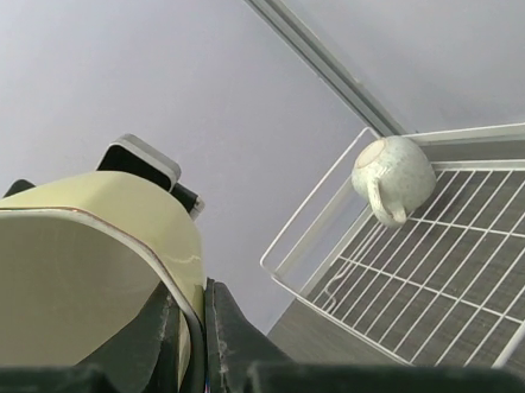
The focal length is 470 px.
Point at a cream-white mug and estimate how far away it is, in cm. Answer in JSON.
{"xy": [393, 176], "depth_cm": 59.1}
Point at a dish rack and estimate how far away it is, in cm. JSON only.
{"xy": [475, 283], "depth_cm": 51.3}
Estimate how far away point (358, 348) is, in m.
0.603
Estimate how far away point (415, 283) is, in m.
0.582
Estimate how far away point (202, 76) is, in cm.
77.3
